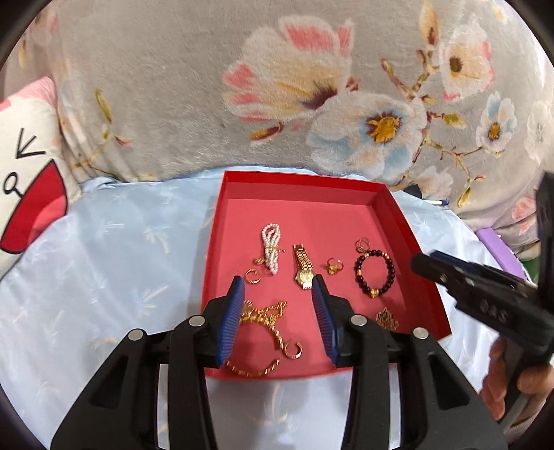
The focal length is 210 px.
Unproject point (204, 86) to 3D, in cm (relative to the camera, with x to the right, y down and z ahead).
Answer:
(-10.4, -19.8, 24.5)

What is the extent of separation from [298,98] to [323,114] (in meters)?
0.048

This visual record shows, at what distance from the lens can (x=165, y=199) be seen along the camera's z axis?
0.990 ft

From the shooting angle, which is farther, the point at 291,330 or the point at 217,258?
the point at 217,258

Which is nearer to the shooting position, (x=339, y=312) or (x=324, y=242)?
(x=339, y=312)

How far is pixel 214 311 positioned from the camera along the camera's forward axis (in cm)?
8.5

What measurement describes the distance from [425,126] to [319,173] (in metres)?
0.230

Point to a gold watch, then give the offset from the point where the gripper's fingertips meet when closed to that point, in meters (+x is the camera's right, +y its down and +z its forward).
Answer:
(303,271), offset (0.030, 0.017, 0.102)

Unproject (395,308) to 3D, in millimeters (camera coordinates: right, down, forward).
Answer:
(144, 101, 215)

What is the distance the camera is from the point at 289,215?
29.5 centimetres

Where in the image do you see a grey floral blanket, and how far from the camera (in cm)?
[277, 104], 27.9 cm

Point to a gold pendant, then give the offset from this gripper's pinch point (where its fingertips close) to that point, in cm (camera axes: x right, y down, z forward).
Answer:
(386,318), offset (12.5, 7.3, 7.3)

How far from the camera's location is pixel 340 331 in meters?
0.073

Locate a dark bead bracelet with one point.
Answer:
[375,273]

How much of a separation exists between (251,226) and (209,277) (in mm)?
109

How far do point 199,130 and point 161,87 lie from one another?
0.098 metres

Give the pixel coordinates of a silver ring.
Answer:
(363,244)

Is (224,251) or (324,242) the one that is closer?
(224,251)

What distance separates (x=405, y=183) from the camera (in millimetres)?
412

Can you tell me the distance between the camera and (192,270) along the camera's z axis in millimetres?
227

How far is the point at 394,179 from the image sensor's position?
40.0 cm

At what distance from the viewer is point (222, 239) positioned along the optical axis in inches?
9.90

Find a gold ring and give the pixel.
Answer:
(334, 266)
